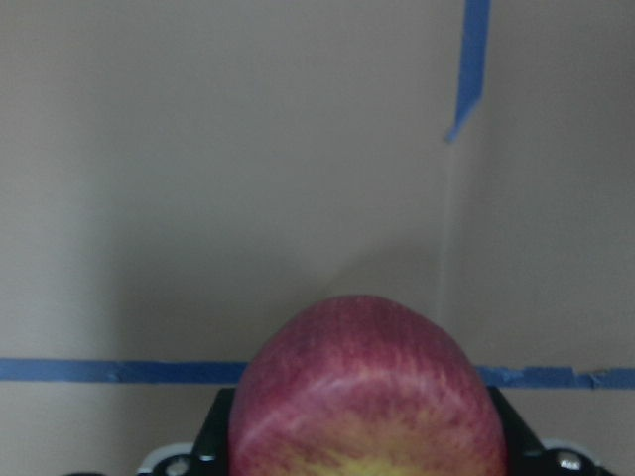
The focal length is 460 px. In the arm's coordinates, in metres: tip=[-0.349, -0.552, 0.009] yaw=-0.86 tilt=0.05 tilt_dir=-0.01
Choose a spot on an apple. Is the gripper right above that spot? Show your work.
Apple: at (360, 389)
Going straight down, the gripper lands at: (355, 404)
Error right in the picture ~ -0.002 m
Error up in the picture ~ 0.022 m
Picture right, in the arm's axes = (cos(yaw), sin(yaw)) = (cos(-0.86), sin(-0.86)) = (0.652, -0.758)
Picture up, in the arm's axes = (-sin(yaw), cos(yaw)) = (0.758, 0.652)
Move = error right * picture right + error up * picture up = -0.002 * (0.652, -0.758) + 0.022 * (0.758, 0.652) = (0.015, 0.016) m
Target = tip + move = (-0.349, -0.552) + (0.015, 0.016) = (-0.334, -0.536) m
Length of the move = sqrt(0.015**2 + 0.016**2) = 0.022 m
Lined up (within 0.02 m)? 0.022 >= 0.02, so no
